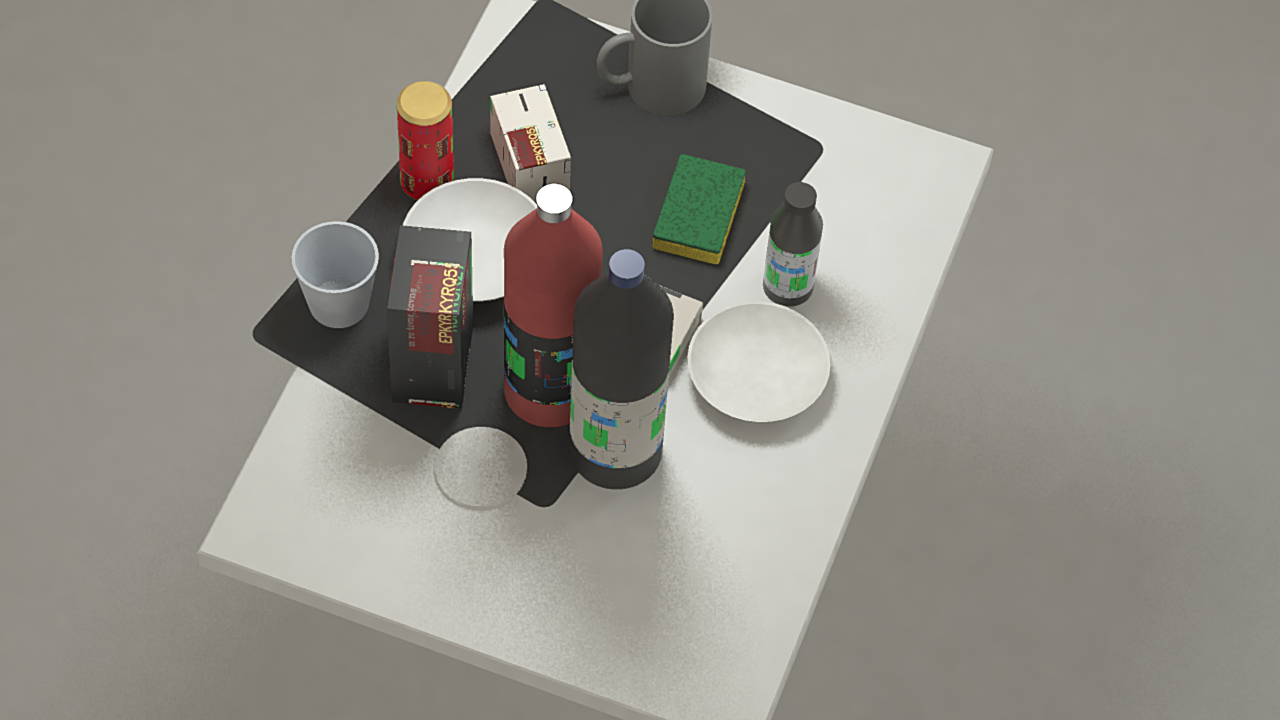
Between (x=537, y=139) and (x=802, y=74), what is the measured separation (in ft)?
3.618

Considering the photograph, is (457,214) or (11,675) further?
(11,675)

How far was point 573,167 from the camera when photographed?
2.989m

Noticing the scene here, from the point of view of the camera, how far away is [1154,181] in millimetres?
3897

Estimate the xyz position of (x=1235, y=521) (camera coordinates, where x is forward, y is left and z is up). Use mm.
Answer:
(3626, -725, -197)

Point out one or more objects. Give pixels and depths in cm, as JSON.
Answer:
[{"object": "sponge", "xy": [699, 209], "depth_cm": 293.6}, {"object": "can", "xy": [424, 138], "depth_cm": 286.7}]

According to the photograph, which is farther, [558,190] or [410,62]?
[410,62]

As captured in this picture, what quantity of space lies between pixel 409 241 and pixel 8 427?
1072mm

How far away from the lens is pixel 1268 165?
391.8 centimetres

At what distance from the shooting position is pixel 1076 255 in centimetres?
382.9

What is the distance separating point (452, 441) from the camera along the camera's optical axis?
2807 millimetres

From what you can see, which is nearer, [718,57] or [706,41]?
[706,41]

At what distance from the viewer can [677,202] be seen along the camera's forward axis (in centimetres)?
294.0

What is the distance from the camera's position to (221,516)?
276.0 cm

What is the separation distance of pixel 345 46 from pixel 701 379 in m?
1.287

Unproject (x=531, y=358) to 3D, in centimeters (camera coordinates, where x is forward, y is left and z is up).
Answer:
(272.9, 9.9, 0.1)

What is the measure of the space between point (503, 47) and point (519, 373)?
452 millimetres

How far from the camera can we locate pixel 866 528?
360.1 cm
